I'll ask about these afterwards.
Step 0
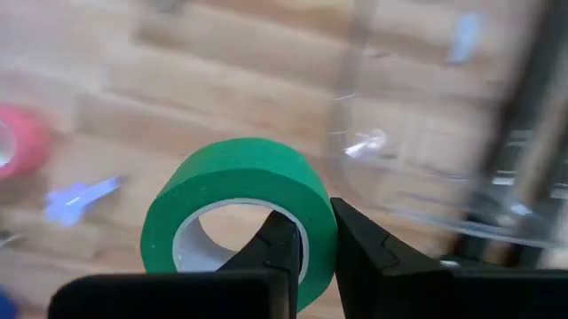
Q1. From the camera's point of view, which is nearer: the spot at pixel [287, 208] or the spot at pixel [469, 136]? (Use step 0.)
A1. The spot at pixel [287, 208].

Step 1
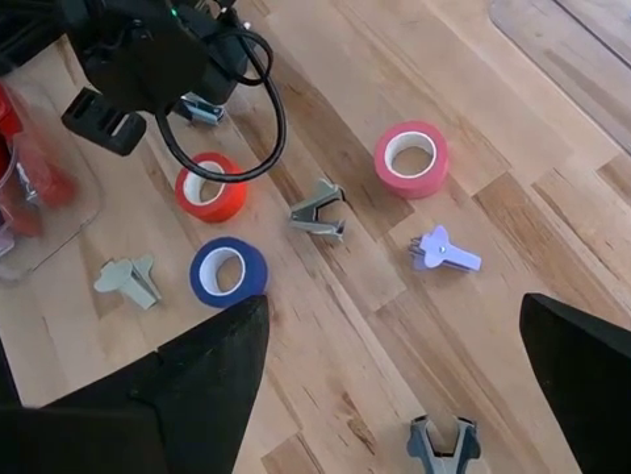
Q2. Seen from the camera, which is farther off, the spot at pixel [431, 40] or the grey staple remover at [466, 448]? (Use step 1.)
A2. It would be the spot at pixel [431, 40].

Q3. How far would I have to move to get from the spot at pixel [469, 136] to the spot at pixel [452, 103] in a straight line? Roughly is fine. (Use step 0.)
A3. About 0.04 metres.

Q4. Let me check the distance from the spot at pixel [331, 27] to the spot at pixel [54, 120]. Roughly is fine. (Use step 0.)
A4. Around 0.27 metres, point to point.

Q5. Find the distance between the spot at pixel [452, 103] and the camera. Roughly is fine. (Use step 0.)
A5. It's 0.26 metres away.

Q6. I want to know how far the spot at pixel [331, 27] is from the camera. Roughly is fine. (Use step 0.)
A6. Close to 0.25 metres.

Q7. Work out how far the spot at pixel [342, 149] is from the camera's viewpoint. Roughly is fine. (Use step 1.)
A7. It's 0.40 metres away.

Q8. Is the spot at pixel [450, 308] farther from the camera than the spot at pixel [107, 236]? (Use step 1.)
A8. no

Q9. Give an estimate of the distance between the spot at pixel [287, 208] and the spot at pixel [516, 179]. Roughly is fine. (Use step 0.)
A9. My estimate is 0.29 metres.

